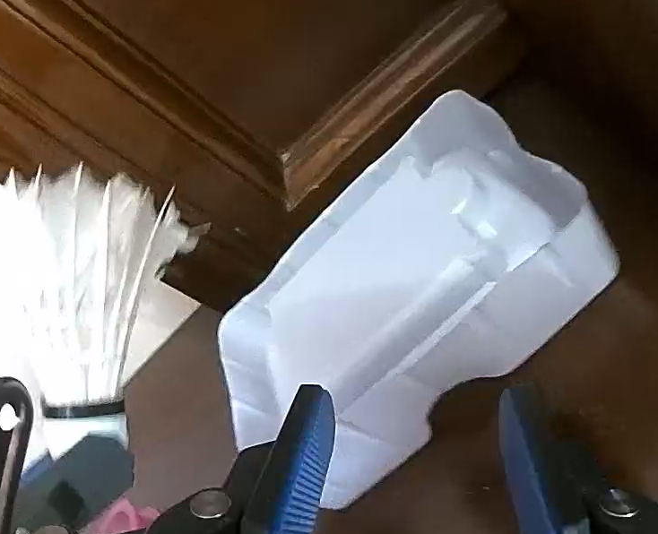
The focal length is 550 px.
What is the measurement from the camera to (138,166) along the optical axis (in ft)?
0.559

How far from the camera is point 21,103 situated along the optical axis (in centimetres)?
14.8

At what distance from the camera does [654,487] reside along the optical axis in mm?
96

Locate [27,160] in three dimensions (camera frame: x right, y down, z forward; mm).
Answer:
(-100, -33, 160)

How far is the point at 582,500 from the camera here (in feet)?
0.236

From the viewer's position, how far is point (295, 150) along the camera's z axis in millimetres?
193

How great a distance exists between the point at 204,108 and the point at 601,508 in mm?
159

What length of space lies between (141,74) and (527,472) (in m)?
0.151

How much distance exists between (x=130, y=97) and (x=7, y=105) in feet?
0.136

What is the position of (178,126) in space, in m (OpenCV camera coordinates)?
(-0.048, -0.043, 0.167)

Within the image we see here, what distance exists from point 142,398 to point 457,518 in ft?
0.632

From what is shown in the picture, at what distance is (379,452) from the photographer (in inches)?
5.72

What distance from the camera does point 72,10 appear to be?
0.469 feet

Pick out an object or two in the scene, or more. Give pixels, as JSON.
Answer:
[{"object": "shuttlecock", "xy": [88, 302]}]

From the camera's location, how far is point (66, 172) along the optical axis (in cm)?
16.5
